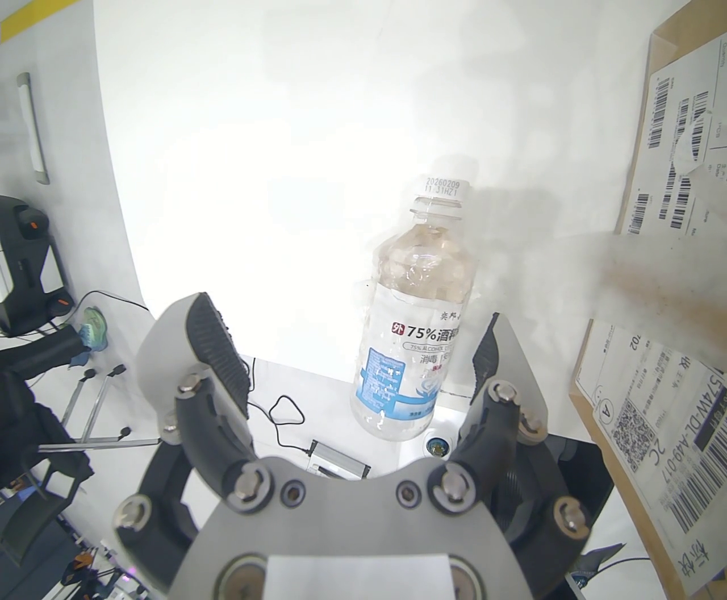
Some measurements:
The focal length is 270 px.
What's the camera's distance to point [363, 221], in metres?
Point [363, 221] sits about 0.207 m away.
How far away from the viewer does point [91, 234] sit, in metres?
I'd estimate 1.210 m.
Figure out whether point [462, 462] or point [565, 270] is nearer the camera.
Pretty sure it's point [462, 462].
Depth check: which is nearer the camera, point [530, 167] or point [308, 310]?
Point [530, 167] sits closer.
